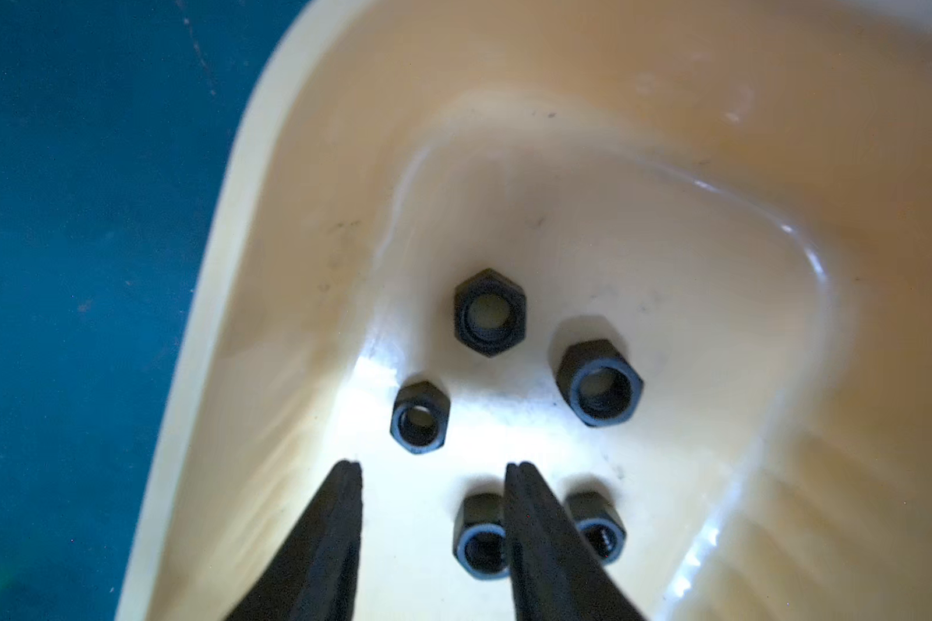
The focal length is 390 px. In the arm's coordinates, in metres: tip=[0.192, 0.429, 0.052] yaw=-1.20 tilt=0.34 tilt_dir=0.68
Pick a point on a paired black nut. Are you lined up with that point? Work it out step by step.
Paired black nut: at (480, 532)
Where the gripper would land: (429, 424)
Error right in the picture ≈ 0.017 m
Error up in the picture ≈ -0.033 m
Picture right, in the arm's axes = (cos(yaw), sin(yaw)) = (cos(-1.20), sin(-1.20)) = (0.362, -0.932)
Picture up, in the arm's axes = (-sin(yaw), cos(yaw)) = (0.932, 0.362)
Move = error right × picture right + error up × picture up = 0.017 × (0.362, -0.932) + (-0.033) × (0.932, 0.362) = (-0.025, -0.028) m
Goal = tip + move = (0.192, 0.429) + (-0.025, -0.028) = (0.167, 0.401) m
Length of the move = √((-0.025)² + (-0.028)²) = 0.038 m
Lined up (within 0.02 m)? 0.038 ≥ 0.02, so no
